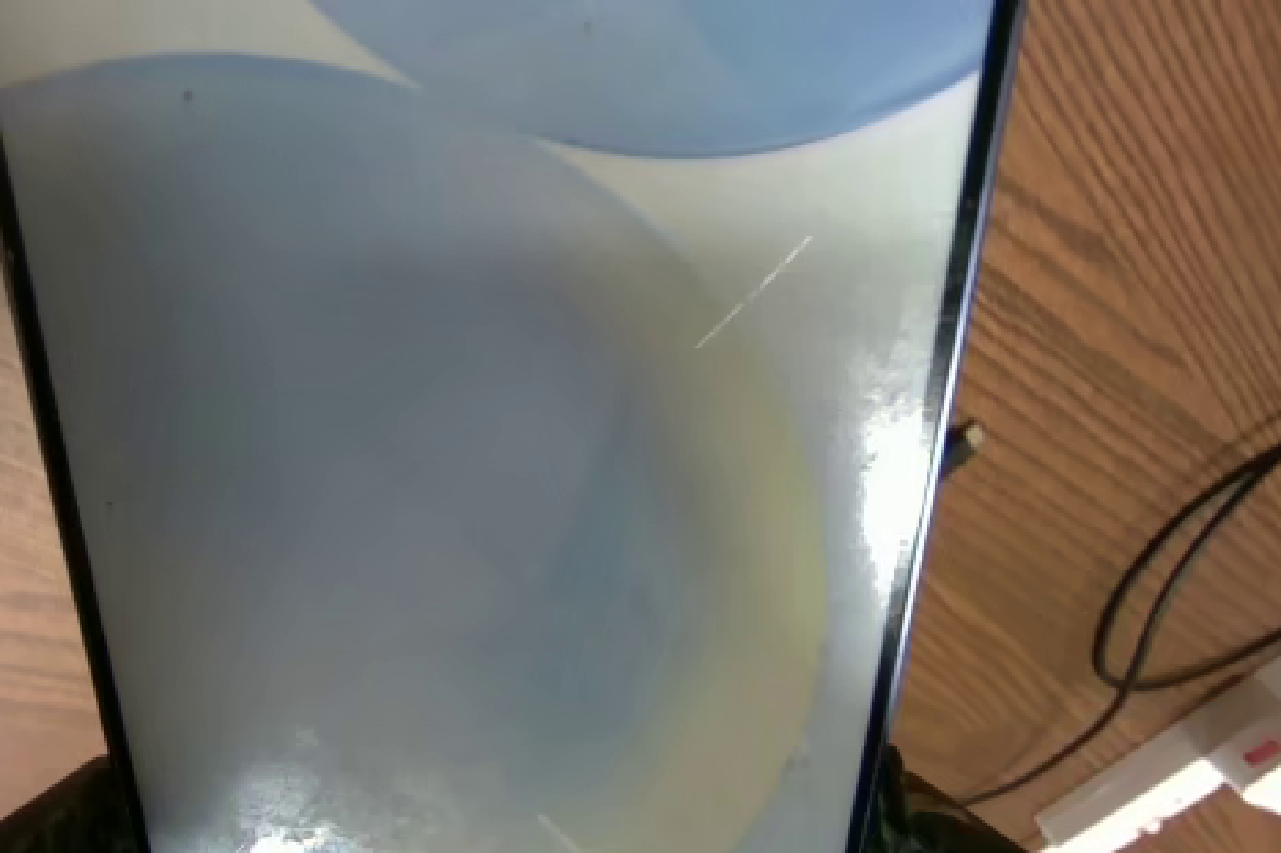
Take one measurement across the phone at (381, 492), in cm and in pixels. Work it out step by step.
Actual span: about 7.4 cm
Endpoints: (53, 492), (931, 492)
Span in pixels = 931 - 53 = 878 px
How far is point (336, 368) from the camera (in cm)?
7.0
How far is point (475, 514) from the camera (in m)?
0.075
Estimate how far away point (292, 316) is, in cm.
6.8
